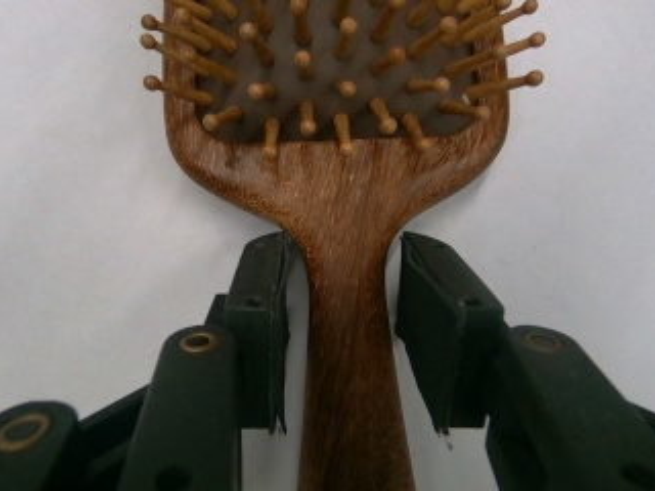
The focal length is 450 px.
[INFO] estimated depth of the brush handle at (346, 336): 86 millimetres
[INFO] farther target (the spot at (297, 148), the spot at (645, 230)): the spot at (645, 230)
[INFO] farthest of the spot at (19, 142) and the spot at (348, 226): the spot at (19, 142)
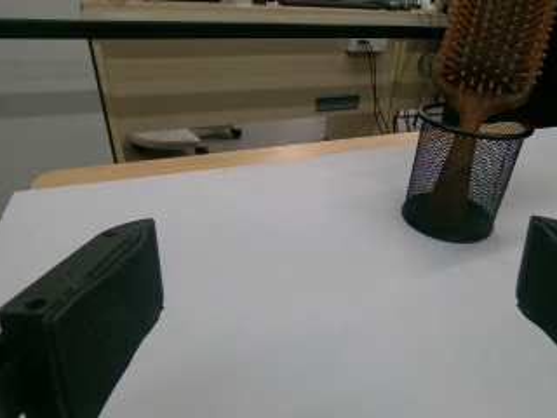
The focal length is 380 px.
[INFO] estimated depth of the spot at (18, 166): 1282 millimetres
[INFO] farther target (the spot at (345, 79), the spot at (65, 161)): the spot at (345, 79)
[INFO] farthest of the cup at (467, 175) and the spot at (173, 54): the spot at (173, 54)
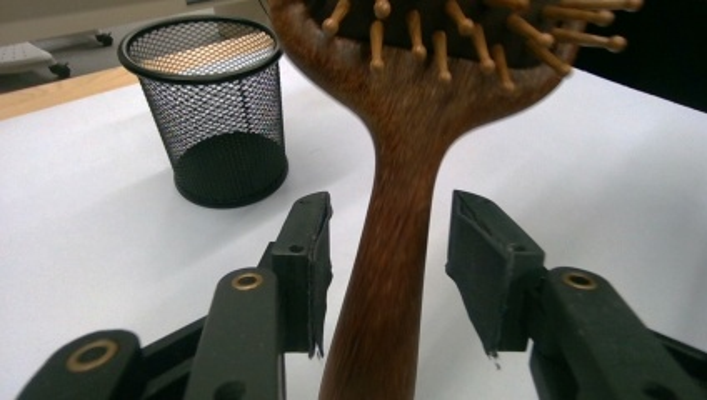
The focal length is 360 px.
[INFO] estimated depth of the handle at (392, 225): 84 millimetres
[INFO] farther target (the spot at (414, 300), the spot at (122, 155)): the spot at (122, 155)
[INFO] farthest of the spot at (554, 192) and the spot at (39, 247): the spot at (554, 192)
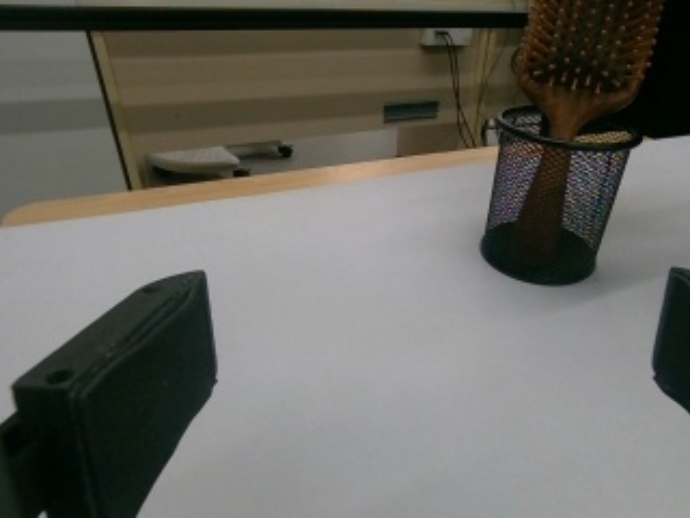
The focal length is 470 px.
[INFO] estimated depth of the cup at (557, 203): 276 millimetres
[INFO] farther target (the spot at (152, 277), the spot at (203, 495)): the spot at (152, 277)
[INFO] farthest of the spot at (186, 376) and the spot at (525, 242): the spot at (525, 242)
